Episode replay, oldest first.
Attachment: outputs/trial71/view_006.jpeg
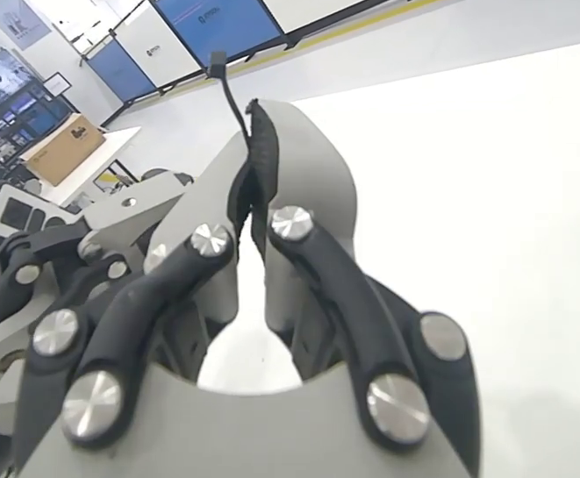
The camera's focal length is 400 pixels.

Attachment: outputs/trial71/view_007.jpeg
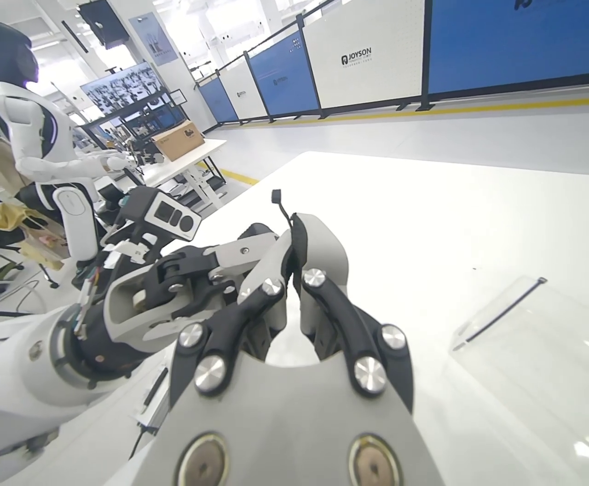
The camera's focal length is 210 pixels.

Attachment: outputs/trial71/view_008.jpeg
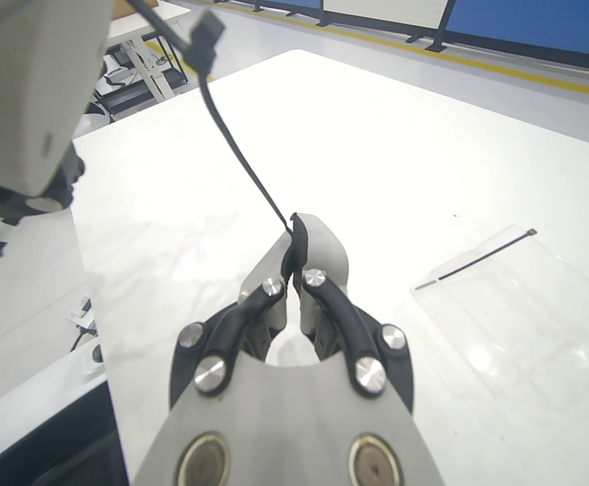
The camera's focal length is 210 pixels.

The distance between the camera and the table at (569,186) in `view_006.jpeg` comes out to 28.6 centimetres.
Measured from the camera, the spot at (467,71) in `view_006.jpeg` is 42.0 centimetres away.
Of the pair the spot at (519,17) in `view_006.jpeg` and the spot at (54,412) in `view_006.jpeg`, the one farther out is the spot at (519,17) in `view_006.jpeg`.
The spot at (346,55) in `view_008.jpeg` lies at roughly 180.2 centimetres from the camera.
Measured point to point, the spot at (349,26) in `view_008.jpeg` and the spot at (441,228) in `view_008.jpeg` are 276.9 centimetres apart.
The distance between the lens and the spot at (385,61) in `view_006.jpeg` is 184.3 centimetres.
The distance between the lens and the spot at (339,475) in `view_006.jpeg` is 6.2 centimetres.
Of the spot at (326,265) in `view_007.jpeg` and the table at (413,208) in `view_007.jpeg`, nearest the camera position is the spot at (326,265) in `view_007.jpeg`.
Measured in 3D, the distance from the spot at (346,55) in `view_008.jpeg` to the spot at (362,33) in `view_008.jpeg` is 41.7 centimetres.
